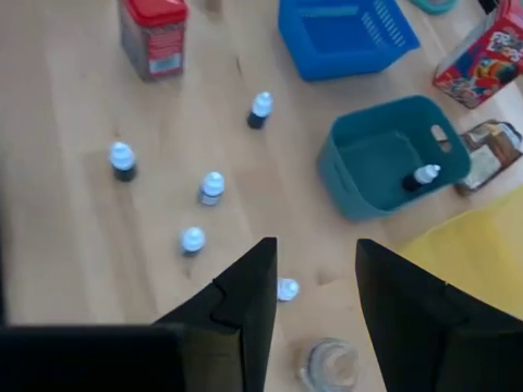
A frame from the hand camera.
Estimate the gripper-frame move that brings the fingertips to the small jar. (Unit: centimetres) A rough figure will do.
2 right / 15 down / 10 forward

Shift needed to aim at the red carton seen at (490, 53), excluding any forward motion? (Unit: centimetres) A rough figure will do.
24 right / 7 up

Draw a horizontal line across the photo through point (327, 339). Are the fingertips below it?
no

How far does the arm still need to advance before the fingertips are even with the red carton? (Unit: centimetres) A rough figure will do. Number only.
37

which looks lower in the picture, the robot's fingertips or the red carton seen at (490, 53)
the robot's fingertips

